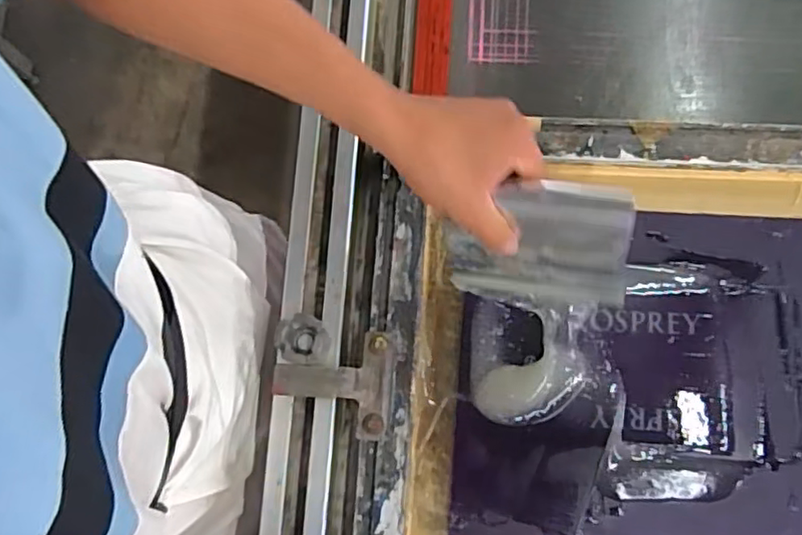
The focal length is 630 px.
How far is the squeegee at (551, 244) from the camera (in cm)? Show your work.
Edges: (446, 241), (631, 241)
Physical size ≈ 13.9 cm
Apparent size = 631 − 446 = 185 px
Depth = focal length × physical size / apparent size = 630 × 13.9 / 185 = 47.3 cm
